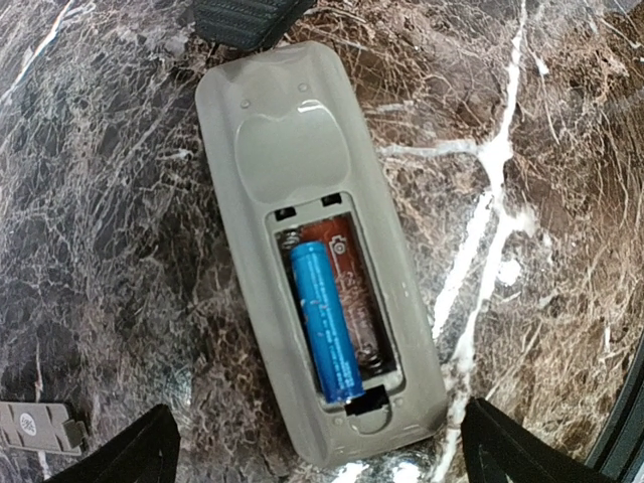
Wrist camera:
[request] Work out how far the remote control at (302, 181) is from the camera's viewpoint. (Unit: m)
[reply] 0.091 m.
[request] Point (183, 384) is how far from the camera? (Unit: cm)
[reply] 10.8 cm.
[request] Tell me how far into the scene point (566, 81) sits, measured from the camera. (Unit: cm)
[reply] 11.6 cm.
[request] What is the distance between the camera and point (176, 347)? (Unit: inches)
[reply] 4.3 in.
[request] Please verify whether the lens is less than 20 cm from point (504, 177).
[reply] Yes.
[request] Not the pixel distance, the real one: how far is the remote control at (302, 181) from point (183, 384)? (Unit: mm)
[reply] 80 mm.
